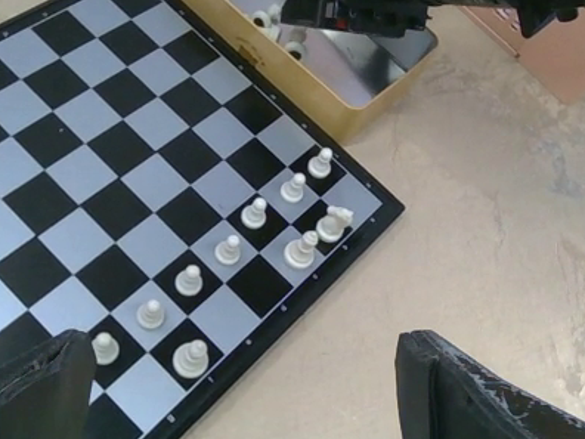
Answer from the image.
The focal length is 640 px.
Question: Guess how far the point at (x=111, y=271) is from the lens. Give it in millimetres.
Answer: Its depth is about 372 millimetres.

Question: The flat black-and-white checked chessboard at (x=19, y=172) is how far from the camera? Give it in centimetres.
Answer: It's roughly 38 centimetres from the lens.

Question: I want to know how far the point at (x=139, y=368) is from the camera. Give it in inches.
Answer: The depth is 14 inches.

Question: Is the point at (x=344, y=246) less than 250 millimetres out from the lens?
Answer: Nope

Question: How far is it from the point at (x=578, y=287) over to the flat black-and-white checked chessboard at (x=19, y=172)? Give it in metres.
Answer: I'd say 0.41 metres.

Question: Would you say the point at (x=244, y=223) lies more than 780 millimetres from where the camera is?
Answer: Nope

